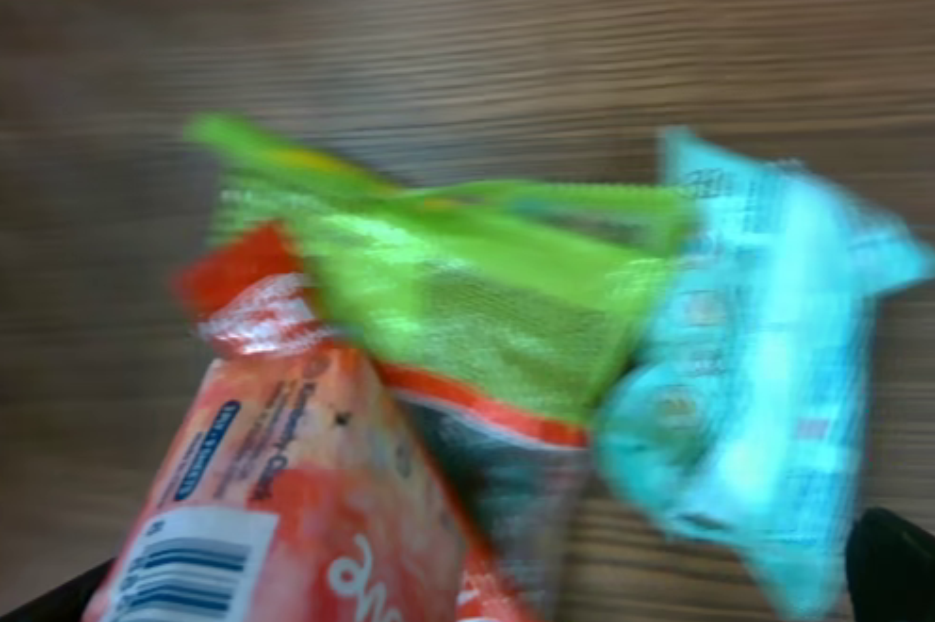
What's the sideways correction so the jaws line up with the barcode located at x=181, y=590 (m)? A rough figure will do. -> Close to 0.05 m left.
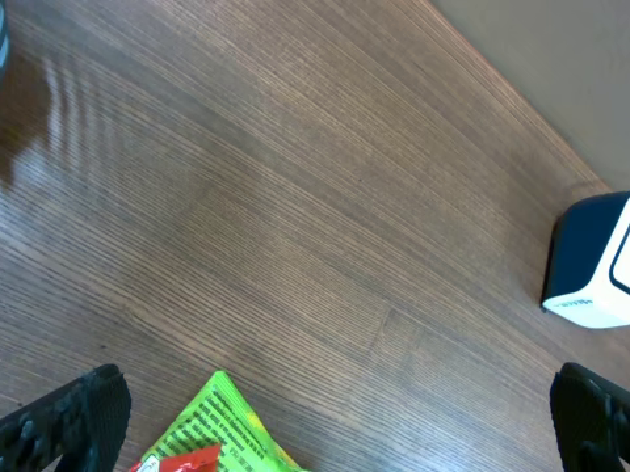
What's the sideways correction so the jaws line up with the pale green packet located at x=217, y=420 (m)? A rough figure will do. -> Close to 0.07 m left.
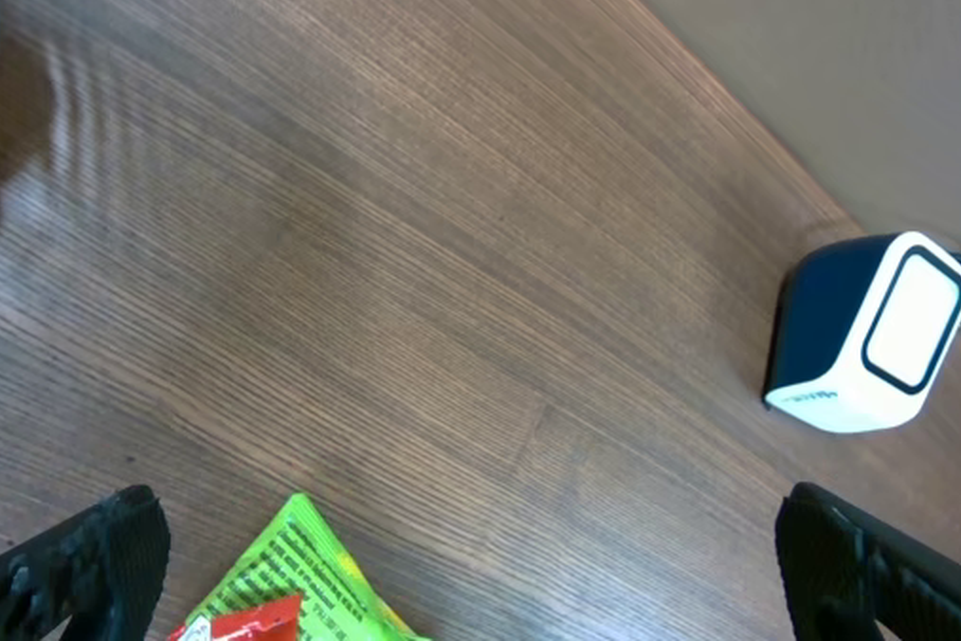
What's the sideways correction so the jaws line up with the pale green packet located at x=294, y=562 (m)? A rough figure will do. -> Close to 0.07 m left.
